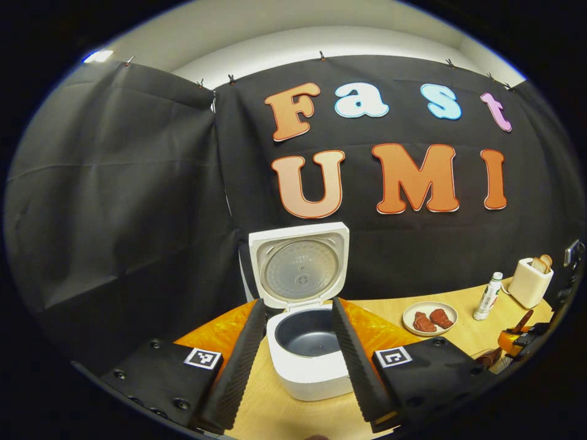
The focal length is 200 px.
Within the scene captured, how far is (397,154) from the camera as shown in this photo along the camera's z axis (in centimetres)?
63.0

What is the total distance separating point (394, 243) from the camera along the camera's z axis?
0.694 m

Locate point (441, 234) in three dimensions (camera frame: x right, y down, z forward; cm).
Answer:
(58.2, 6.4, 60.6)

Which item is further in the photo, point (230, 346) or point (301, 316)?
point (301, 316)

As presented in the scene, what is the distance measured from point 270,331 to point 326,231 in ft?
1.021

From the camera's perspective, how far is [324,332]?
486 millimetres

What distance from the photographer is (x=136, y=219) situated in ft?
1.651

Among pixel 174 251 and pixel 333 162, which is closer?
pixel 174 251

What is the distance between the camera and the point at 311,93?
751 mm

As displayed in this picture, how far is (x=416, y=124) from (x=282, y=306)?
87.8 cm

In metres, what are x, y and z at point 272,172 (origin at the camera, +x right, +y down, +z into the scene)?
(-0.102, -0.264, 0.919)

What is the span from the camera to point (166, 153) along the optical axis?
63.6 centimetres

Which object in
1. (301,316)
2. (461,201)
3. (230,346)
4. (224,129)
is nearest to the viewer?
(230,346)

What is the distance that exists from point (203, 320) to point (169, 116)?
1.067 m

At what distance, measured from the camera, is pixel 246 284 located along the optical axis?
3.412 ft

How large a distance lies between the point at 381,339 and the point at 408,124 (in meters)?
0.829

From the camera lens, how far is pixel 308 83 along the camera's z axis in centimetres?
74.5

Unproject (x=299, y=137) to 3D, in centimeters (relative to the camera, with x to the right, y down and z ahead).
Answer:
(2.6, -42.4, 81.0)

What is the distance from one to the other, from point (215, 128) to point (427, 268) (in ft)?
4.352

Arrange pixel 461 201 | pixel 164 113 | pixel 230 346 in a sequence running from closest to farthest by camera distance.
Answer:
pixel 230 346, pixel 461 201, pixel 164 113

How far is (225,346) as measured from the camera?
77mm

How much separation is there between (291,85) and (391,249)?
3.296 feet
